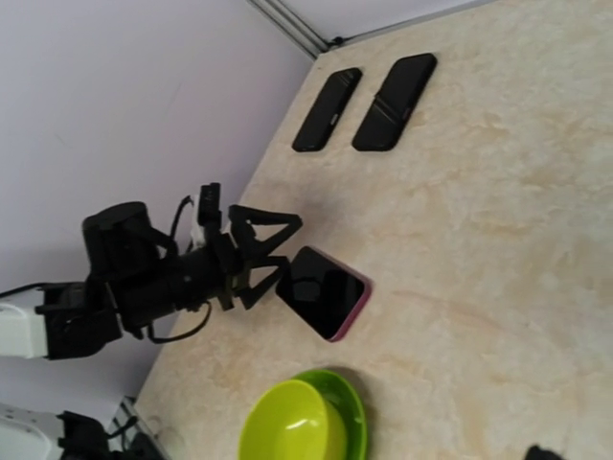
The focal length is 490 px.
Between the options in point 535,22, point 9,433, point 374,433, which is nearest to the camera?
point 374,433

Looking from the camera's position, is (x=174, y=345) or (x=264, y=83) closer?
(x=174, y=345)

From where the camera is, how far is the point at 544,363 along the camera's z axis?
324 mm

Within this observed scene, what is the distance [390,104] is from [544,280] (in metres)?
0.331

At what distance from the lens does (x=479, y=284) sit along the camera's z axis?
40.0cm

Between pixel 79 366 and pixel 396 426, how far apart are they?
56.2 cm

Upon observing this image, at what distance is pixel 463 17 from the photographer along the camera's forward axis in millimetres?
608

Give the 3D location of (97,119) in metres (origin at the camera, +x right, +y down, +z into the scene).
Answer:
(-0.321, -0.174, 0.723)

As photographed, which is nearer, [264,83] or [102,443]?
[102,443]

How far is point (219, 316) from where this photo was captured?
68.1 centimetres

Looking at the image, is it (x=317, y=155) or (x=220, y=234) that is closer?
(x=220, y=234)

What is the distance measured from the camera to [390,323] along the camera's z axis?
452mm

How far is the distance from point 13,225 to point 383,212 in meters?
0.534

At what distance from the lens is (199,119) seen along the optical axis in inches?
32.46

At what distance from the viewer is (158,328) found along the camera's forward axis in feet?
2.554

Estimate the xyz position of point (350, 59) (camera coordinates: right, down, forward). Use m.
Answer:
(0.080, -0.283, 0.785)

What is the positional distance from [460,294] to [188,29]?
0.647 meters

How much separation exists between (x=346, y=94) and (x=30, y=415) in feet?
1.980

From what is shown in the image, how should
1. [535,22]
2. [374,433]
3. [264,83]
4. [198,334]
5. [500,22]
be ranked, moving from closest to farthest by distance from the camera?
1. [374,433]
2. [535,22]
3. [500,22]
4. [198,334]
5. [264,83]

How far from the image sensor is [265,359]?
0.558 metres

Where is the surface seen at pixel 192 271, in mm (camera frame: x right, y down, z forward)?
(-114, 43, 502)

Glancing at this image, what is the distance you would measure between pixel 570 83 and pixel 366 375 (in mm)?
340

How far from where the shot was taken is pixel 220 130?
0.850 metres
